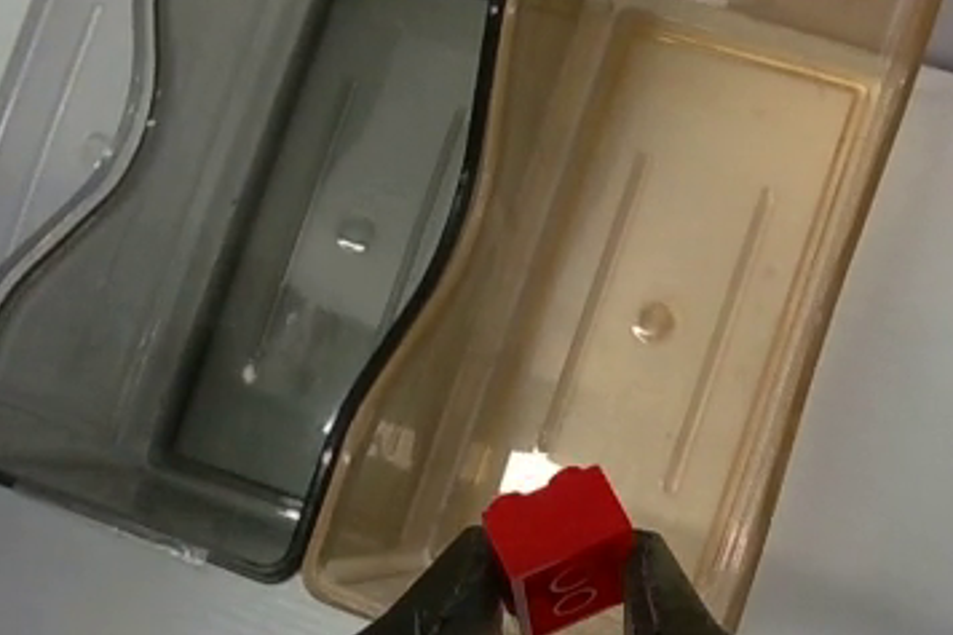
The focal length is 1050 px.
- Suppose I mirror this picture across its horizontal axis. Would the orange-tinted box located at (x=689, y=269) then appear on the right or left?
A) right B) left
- A) right
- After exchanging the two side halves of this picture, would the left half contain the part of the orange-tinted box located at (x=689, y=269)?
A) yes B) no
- A) yes
